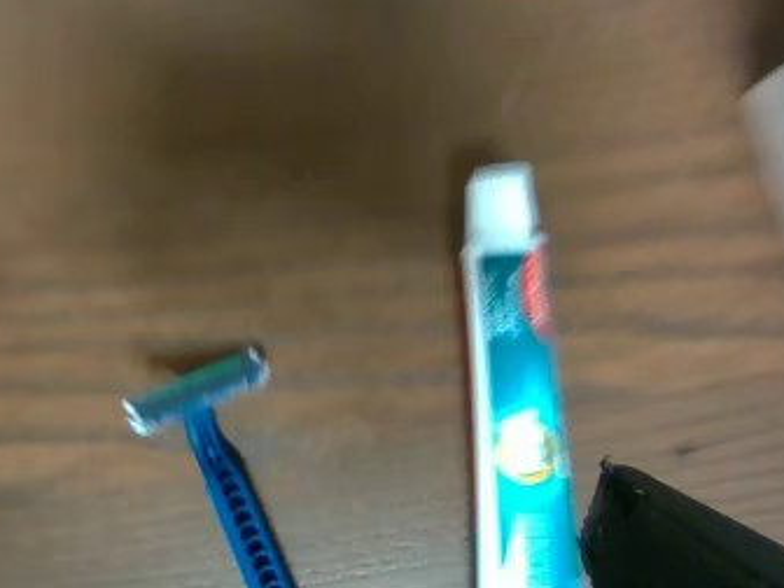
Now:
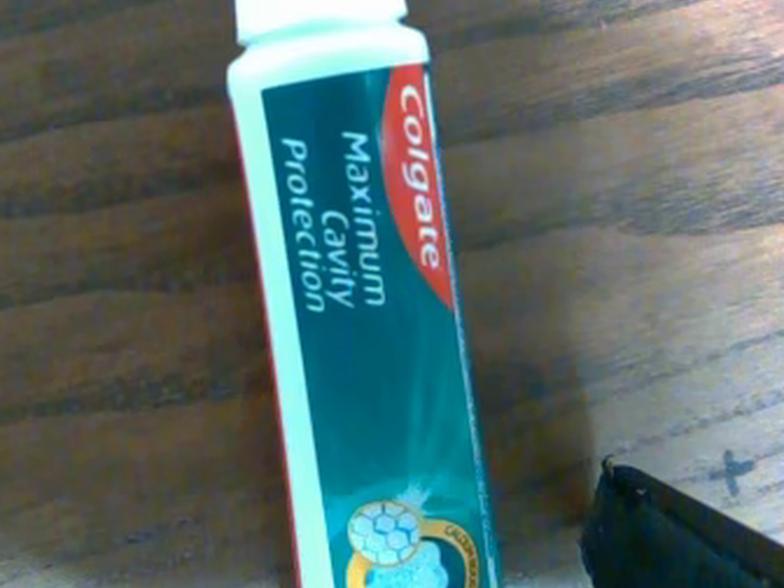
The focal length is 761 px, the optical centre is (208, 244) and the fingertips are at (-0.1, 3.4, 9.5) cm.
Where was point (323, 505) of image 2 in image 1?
[491, 413]
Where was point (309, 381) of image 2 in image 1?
[487, 364]
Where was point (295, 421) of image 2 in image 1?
[481, 379]
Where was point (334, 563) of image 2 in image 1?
[493, 440]
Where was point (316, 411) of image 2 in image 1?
[490, 376]
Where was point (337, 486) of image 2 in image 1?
[499, 404]
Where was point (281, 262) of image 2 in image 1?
[478, 319]
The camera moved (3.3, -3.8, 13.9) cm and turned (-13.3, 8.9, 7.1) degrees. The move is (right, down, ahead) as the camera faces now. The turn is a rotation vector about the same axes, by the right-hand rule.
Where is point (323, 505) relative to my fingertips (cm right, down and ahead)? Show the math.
Same point in image 1: (491, 413)
Lens distortion: small
Without the rotation = (491, 413) rotated by (13.3, -8.9, -7.1) degrees = (365, 204)
Parallax in y = 204 - 505 = -301 px
Pixels from centre = 204 - 244 = -40 px
Depth = (focal length * move down - pixels from centre * move ahead) / parallax = (761 * (-3.8) - (-40) * 13.9) / (-301) = (-2891.8 - (-556)) / (-301) = -2335.8 / (-301) = 7.8 cm
Right of the camera = (x - centre x) * depth / focal length = (323 - 208) * 7.8 / 761 = 1.2 cm
Down from the camera = (y - centre y) * depth / focal length = (505 - 244) * 7.8 / 761 = 2.7 cm
From the fingertips = (right, down, depth) - fingertips = (1.2, 2.7, 7.8) - (-0.1, 3.4, 9.5) = (1.3, -0.7, -1.7) cm
Would the fingertips close on that exact spot? maybe
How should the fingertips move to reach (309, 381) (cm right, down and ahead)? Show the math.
Same point in image 1: (487, 364)
Lens distortion: small
Without the rotation = (487, 364) rotated by (13.3, -8.9, -7.1) degrees = (359, 158)
Parallax in y = 158 - 381 = -223 px
Pixels from centre = 158 - 244 = -86 px
Depth = (focal length * move down - pixels from centre * move ahead) / parallax = (761 * (-3.8) - (-86) * 13.9) / (-223) = (-2891.8 - (-1195.4)) / (-223) = -1696.4 / (-223) = 7.6 cm
Right of the camera = (x - centre x) * depth / focal length = (309 - 208) * 7.6 / 761 = 1.0 cm
Down from the camera = (y - centre y) * depth / focal length = (381 - 244) * 7.6 / 761 = 1.4 cm
From the fingertips = (right, down, depth) - fingertips = (1.0, 1.4, 7.6) - (-0.1, 3.4, 9.5) = (1.1, -2.0, -1.9) cm
Would the fingertips close on that exact spot? no
